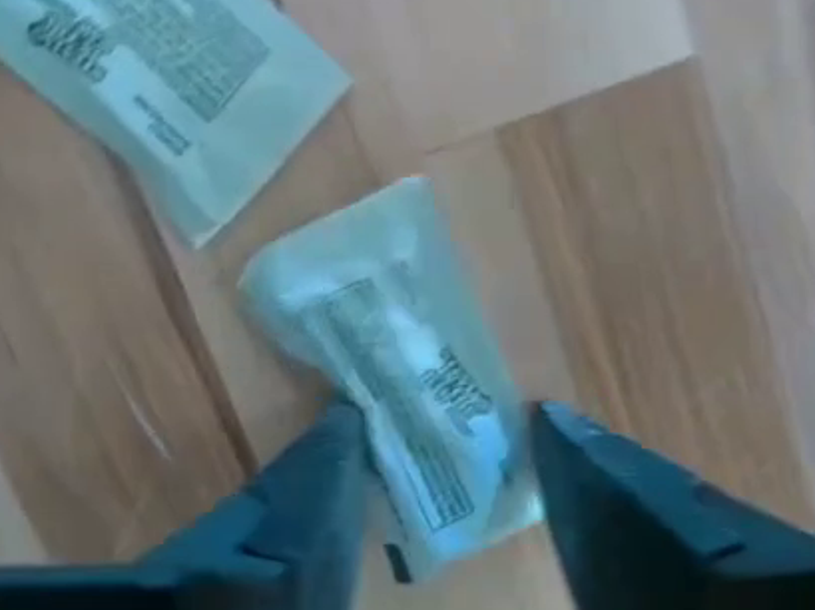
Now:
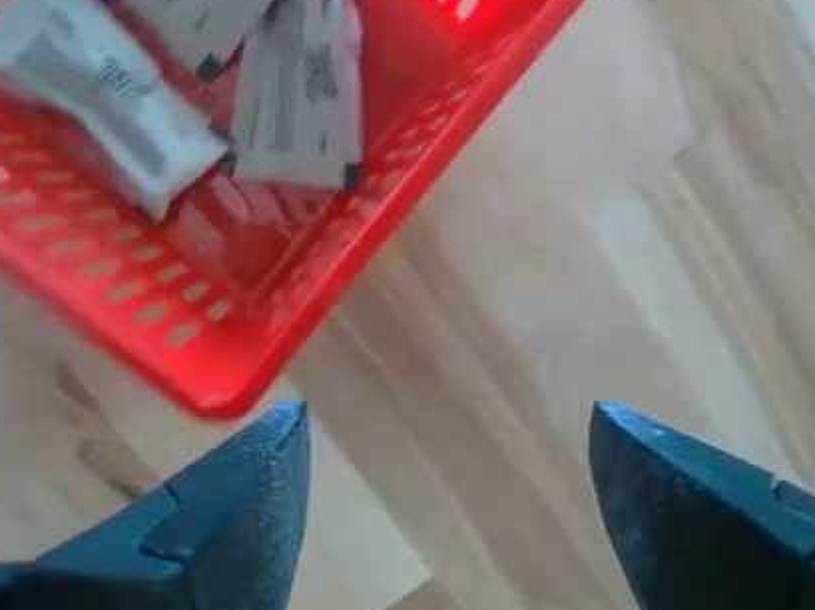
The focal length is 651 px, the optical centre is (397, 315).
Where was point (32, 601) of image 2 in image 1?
on the gripper
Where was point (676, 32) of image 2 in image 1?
out of view
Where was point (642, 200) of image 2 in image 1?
out of view
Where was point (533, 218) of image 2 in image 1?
out of view
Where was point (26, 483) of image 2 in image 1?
out of view
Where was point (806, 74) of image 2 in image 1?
out of view
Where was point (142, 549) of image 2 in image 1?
on the gripper
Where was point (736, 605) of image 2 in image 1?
on the gripper
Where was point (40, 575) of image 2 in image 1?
on the gripper
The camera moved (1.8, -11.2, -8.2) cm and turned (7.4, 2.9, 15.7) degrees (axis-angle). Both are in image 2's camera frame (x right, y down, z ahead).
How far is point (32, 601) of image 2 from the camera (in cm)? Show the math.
In image 1: it moves with the camera, so can't triangulate
Depth by eye ~ 3.7 cm
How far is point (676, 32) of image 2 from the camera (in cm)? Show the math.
In image 1: out of view, so can't triangulate
Depth by eye ~ 17.1 cm
